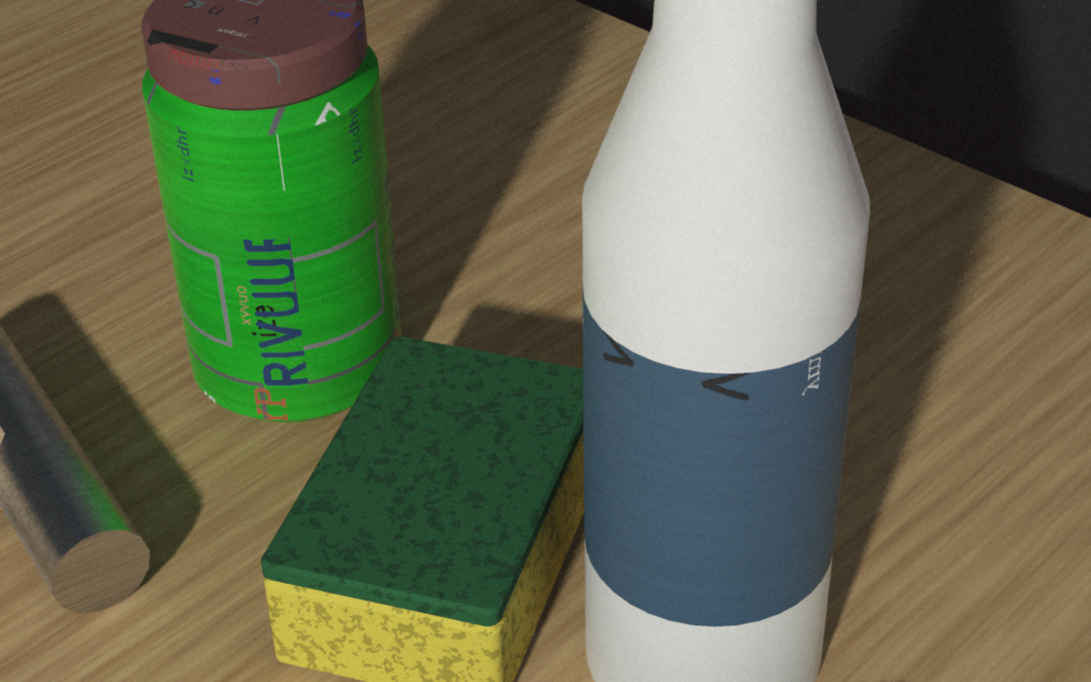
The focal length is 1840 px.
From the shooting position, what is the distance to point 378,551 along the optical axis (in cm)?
44.8

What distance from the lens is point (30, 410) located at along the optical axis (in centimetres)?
50.9

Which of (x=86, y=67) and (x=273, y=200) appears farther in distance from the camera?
(x=86, y=67)

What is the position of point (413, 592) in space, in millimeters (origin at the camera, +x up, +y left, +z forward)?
(-60, 31, 437)

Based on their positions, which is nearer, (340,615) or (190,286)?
(340,615)

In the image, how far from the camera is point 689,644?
0.427 meters

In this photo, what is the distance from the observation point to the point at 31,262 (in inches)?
24.00

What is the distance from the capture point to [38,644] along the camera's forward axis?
0.476 metres

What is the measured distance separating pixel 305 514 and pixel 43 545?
72 millimetres

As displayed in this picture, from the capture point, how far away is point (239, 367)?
1.722 feet

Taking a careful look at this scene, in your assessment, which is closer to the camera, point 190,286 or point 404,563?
point 404,563

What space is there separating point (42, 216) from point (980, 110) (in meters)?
0.354

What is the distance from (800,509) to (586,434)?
51 millimetres

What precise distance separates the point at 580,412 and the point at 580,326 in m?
0.092

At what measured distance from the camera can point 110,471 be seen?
0.528m

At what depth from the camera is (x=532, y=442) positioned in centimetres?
47.8

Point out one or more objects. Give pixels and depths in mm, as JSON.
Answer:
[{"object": "sponge", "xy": [432, 520], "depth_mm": 456}]

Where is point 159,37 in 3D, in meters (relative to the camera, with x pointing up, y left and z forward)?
(0.078, 0.100, 0.476)
